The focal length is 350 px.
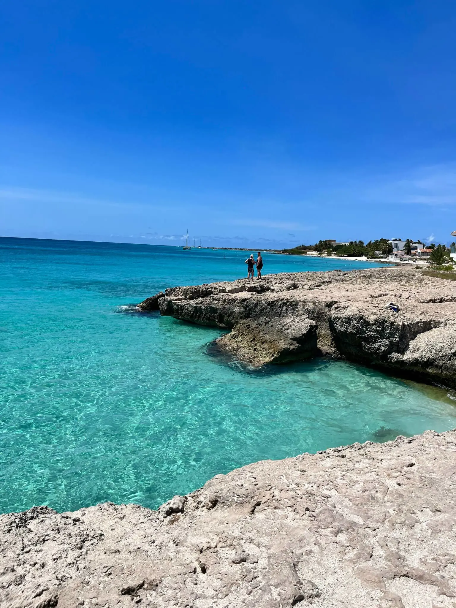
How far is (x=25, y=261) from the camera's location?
5884 cm

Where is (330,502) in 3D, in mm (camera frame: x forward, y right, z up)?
(3781, 1098, -2121)

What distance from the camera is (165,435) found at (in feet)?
24.2

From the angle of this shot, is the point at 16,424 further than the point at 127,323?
No

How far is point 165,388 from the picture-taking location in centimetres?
970

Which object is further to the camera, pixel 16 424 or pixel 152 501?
pixel 16 424

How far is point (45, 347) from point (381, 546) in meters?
12.6

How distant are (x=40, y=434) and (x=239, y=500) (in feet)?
16.8

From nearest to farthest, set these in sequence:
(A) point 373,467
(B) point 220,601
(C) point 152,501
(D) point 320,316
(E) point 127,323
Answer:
1. (B) point 220,601
2. (A) point 373,467
3. (C) point 152,501
4. (D) point 320,316
5. (E) point 127,323

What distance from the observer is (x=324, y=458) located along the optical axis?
16.7ft

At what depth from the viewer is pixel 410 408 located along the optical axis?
8609mm

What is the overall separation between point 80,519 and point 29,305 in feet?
65.3

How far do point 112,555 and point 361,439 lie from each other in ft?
18.0

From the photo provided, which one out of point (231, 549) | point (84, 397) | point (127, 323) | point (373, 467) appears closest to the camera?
point (231, 549)

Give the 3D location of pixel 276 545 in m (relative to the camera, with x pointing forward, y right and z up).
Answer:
(3.18, 0.43, -2.18)

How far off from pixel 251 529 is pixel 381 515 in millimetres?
1320

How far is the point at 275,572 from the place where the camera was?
9.43 feet

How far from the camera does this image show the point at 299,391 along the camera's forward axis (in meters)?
9.67

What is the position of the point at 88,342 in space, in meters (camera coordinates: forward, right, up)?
(13.86, -5.46, -1.52)

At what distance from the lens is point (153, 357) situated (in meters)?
12.3

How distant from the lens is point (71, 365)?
37.0 feet

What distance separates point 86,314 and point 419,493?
18176mm

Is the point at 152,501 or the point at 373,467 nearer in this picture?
the point at 373,467
